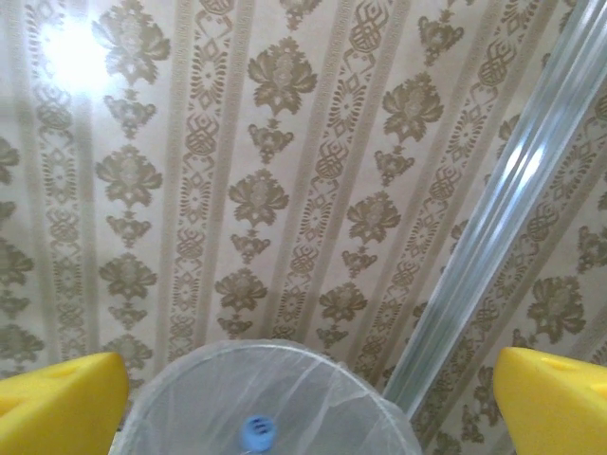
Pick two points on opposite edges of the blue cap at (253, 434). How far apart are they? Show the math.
True size ≈ 3.3 cm
Endpoints: (241, 434), (275, 434)
Size in pixels = 275 - 241 = 34 px
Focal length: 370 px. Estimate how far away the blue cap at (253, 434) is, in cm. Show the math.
Distance from the camera = focal length * true size / size in pixels = 370 * 3.3 / 34 = 35.9 cm
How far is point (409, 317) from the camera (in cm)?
54.4
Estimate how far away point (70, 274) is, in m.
0.45
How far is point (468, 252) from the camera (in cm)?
47.4
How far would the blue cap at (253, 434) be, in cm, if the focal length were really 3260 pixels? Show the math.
Distance from the camera = focal length * true size / size in pixels = 3260 * 3.3 / 34 = 316.4 cm
